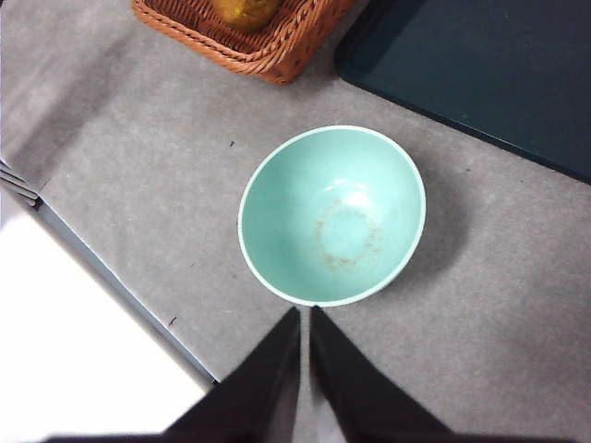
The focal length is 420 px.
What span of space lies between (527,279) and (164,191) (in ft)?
0.965

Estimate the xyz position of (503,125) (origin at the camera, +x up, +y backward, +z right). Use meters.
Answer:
(0.066, -0.292, 0.140)

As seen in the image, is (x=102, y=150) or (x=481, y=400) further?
(x=102, y=150)

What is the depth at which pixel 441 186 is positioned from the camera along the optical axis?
297 millimetres

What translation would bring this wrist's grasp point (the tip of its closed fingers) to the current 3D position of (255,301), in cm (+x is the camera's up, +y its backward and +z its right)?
(-3.1, -18.9, -3.7)

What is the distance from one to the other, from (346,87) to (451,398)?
0.246 m

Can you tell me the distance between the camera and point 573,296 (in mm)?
249

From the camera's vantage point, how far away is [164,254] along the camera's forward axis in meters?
0.352

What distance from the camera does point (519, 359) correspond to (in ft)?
0.810

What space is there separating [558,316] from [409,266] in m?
0.090

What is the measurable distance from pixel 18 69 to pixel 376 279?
1.703 feet

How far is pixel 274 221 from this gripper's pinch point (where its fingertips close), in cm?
17.2

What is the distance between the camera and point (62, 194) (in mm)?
415

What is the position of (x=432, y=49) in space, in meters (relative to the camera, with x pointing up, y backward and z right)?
(0.136, -0.332, 0.103)

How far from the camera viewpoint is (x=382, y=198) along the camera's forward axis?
0.964 feet

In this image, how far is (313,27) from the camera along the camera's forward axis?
331 millimetres

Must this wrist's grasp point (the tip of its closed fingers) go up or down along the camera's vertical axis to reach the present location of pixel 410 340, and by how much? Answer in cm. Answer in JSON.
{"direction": "down", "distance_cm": 4.8}

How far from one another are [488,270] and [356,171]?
0.109 m

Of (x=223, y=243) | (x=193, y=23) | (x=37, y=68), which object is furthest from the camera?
(x=37, y=68)

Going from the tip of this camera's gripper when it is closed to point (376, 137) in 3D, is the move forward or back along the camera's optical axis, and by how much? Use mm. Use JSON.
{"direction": "forward", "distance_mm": 141}

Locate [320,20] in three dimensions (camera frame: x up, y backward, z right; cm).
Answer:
(16.0, -33.5, 1.4)

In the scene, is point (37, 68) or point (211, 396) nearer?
point (211, 396)

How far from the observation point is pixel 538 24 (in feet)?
1.017

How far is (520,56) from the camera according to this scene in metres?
0.306

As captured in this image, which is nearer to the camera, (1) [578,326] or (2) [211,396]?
(2) [211,396]

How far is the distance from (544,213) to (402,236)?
0.301 feet

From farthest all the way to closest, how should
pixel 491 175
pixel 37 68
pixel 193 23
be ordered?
1. pixel 37 68
2. pixel 193 23
3. pixel 491 175
